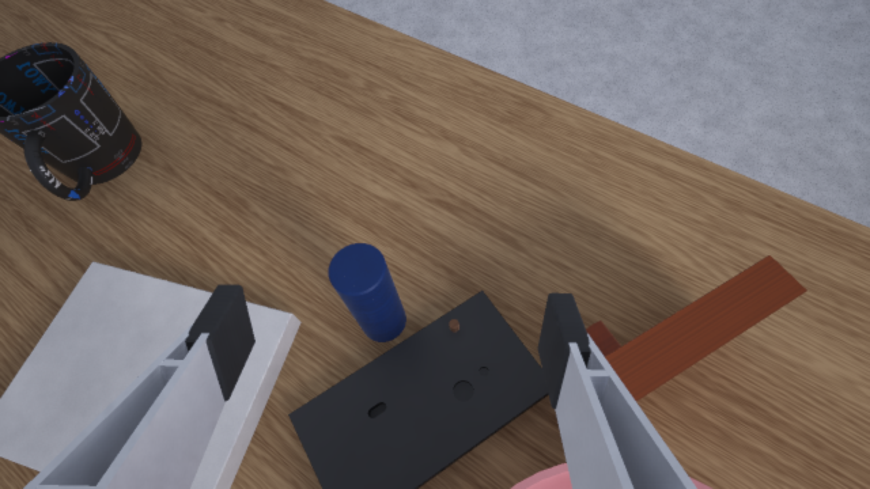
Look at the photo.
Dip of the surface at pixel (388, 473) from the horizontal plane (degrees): 0
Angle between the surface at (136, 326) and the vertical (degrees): 90
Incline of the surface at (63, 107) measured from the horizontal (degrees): 88
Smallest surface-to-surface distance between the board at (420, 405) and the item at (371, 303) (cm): 0.8
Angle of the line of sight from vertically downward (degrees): 29
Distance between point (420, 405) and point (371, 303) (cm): 7.9
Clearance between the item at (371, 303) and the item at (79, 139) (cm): 24.2
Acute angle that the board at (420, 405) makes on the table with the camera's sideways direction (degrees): 33
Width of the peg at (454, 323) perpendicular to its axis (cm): 0.7
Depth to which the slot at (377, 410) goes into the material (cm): 0.7
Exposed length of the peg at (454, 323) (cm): 0.7
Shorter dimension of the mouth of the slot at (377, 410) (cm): 0.7
